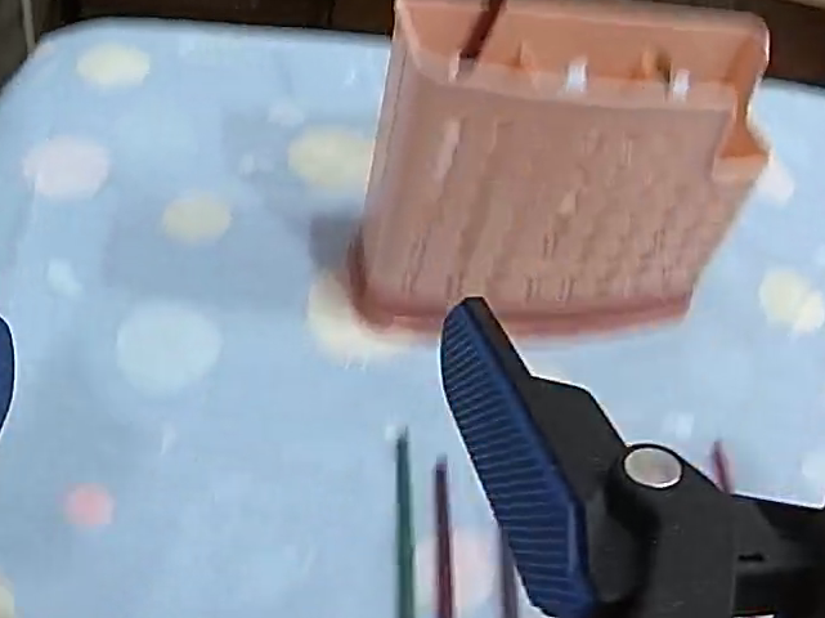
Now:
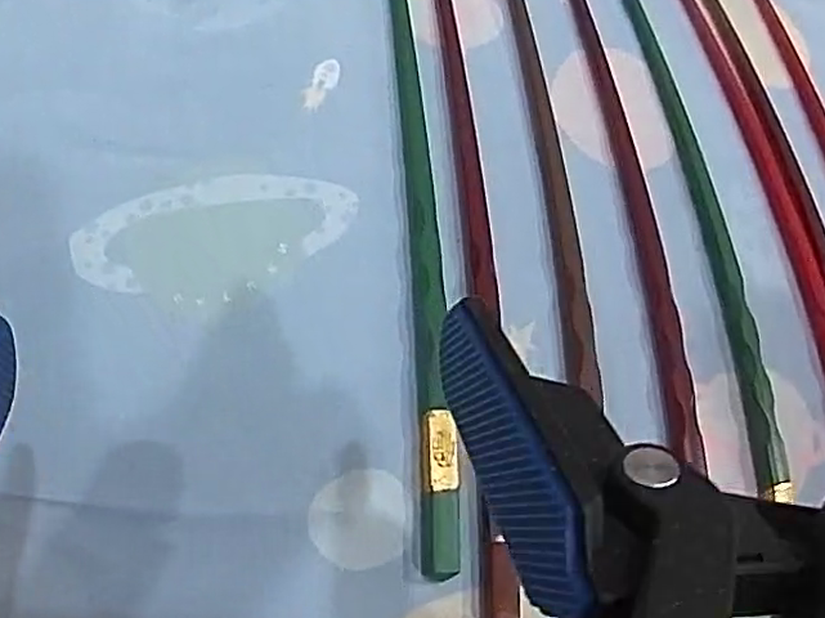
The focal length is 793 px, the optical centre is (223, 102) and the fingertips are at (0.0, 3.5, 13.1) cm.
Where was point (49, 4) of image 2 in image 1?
[100, 559]
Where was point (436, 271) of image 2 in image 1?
out of view
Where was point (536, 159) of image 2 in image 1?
out of view
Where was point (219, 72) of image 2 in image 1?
out of view
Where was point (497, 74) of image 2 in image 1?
out of view
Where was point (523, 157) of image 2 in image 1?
out of view
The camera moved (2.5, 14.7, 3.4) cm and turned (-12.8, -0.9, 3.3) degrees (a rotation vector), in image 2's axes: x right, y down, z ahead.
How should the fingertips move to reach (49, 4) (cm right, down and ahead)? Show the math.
Same point in image 1: (100, 559)
Lens distortion: too large to triangulate
Depth ≈ 26.2 cm
Right of the camera ≈ -5.9 cm
Down from the camera ≈ -3.3 cm
Offset = (right, down, depth) − fingertips = (-5.9, -3.3, 26.2) − (0.0, 3.5, 13.1) = (-5.9, -6.8, 13.1) cm
Between the fingers? no
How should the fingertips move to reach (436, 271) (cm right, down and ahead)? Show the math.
Same point in image 1: out of view, so can't triangulate
Depth ≈ 19.6 cm
Right of the camera ≈ 5.5 cm
Down from the camera ≈ 4.3 cm
Offset = (right, down, depth) − fingertips = (5.5, 4.3, 19.6) − (0.0, 3.5, 13.1) = (5.5, 0.8, 6.5) cm
Between the fingers? no
